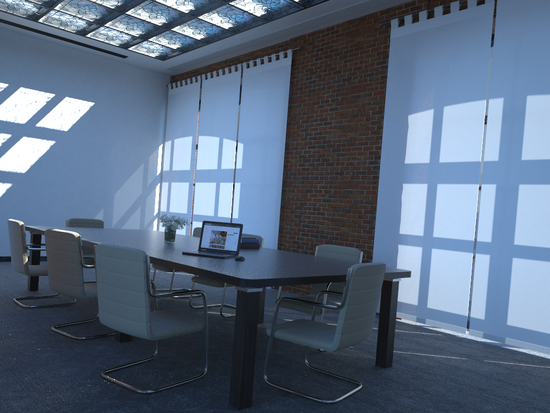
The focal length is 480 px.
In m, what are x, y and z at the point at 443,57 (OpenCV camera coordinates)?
(1.98, -1.96, 5.57)

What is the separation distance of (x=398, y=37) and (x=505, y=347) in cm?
388

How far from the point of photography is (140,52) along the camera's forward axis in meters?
8.93

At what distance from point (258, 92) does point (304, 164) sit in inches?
66.2

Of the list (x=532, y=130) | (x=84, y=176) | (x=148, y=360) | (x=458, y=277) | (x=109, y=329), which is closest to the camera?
(x=148, y=360)

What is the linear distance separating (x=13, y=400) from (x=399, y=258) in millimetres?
4421

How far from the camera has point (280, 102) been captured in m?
7.60

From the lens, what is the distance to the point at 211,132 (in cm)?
896

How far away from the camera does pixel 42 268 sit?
5288 millimetres

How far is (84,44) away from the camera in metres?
9.54

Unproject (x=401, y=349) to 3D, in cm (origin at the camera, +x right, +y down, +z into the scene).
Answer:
(120, 118, 453)

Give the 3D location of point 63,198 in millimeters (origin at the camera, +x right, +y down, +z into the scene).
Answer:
(-3998, -516, 8981)

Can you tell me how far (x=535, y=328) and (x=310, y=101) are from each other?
4338 mm

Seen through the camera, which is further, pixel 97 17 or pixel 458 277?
pixel 97 17

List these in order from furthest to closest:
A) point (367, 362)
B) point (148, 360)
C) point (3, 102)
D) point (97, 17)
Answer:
point (3, 102) → point (97, 17) → point (367, 362) → point (148, 360)

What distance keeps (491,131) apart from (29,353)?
16.0 feet

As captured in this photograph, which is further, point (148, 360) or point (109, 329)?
point (109, 329)

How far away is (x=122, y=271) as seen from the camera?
2.98m

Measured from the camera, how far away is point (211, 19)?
280 inches

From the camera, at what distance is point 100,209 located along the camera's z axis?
9.48 m

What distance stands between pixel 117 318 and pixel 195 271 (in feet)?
1.90

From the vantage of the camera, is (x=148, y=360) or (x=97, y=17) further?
(x=97, y=17)

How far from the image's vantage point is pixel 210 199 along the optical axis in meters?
8.92
